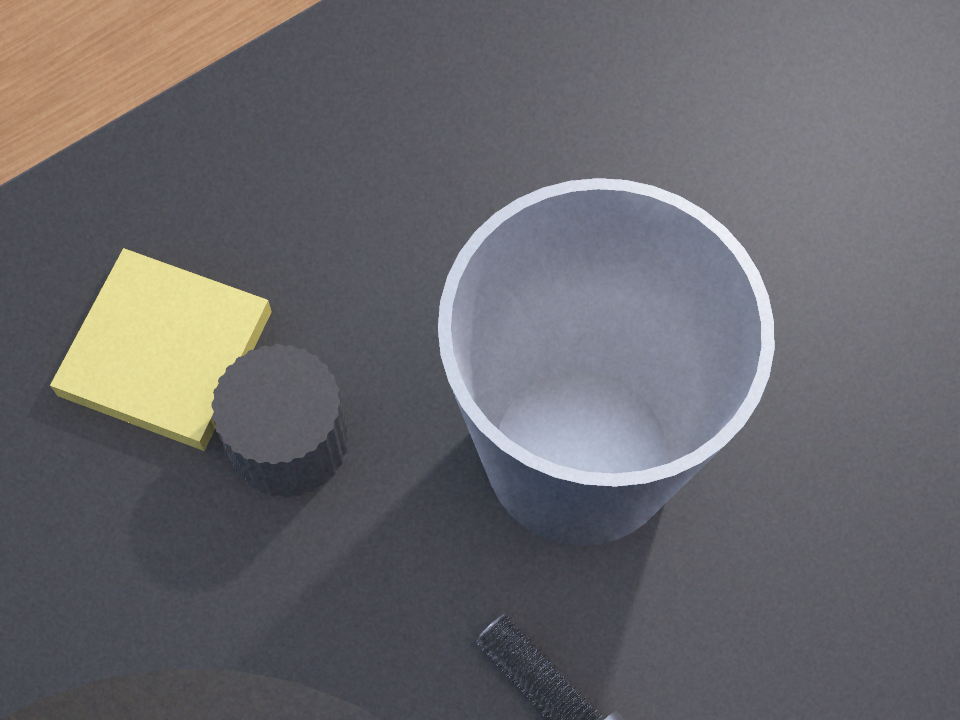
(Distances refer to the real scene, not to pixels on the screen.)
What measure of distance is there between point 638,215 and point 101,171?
0.19 m

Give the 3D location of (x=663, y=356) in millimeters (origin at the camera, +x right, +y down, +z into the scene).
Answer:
(50, -1, 407)

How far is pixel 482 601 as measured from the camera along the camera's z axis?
1.348ft

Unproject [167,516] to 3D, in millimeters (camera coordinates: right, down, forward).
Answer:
(-88, 44, 420)

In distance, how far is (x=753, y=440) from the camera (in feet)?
1.41

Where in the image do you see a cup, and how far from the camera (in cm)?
[602,352], 42.3 cm

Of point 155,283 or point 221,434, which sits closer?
point 221,434

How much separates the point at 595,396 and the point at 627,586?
2.19 inches

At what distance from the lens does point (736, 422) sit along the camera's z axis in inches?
13.19

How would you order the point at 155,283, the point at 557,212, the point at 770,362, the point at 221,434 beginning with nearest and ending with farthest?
1. the point at 770,362
2. the point at 557,212
3. the point at 221,434
4. the point at 155,283

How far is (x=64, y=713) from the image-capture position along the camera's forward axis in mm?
161

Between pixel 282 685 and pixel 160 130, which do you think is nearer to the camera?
pixel 282 685

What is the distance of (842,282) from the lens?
1.473 ft

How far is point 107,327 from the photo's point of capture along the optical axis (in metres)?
0.43

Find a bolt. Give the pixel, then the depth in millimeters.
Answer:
(534,673), 389 millimeters

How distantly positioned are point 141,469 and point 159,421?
0.01 m

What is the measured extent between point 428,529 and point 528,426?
0.04 metres

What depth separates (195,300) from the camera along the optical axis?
43.7cm

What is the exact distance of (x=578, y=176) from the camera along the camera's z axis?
0.46 metres
